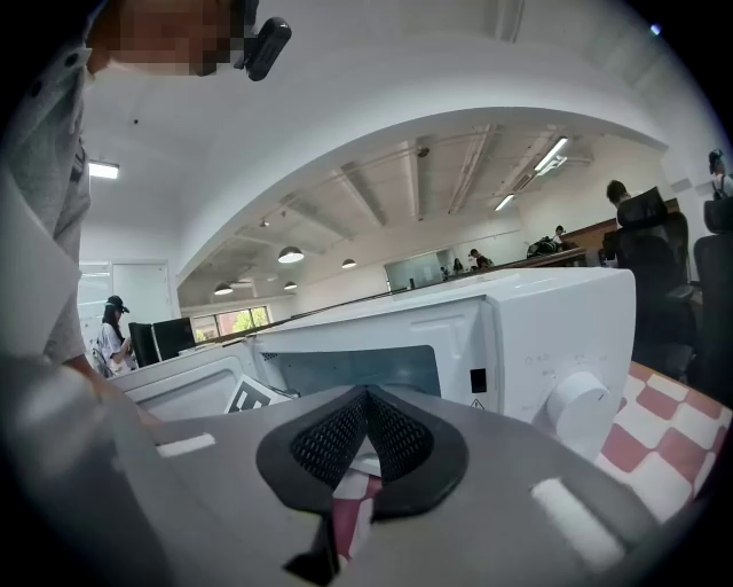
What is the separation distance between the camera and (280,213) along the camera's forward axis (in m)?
3.333

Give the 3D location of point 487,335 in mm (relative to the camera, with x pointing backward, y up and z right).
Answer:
(-100, -27, 80)

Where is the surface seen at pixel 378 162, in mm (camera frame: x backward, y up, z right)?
(-2813, 2525, 213)

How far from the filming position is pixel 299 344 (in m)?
0.206

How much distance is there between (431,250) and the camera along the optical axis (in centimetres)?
504.9

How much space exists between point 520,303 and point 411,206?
5625 mm

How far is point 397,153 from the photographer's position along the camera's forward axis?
8.353 ft

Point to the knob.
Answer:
[578,408]

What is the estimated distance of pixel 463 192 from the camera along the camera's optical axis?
385.4 cm

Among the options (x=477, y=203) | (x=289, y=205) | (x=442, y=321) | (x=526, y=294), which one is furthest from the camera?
(x=477, y=203)

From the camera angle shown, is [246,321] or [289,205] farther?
[246,321]

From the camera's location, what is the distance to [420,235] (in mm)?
5072

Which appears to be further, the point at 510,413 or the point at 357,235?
the point at 357,235

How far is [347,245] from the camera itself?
5455 mm

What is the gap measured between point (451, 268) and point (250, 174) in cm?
521.3

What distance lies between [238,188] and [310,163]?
2.918ft

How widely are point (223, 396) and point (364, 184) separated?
432.2 centimetres

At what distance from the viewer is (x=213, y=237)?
1566 mm
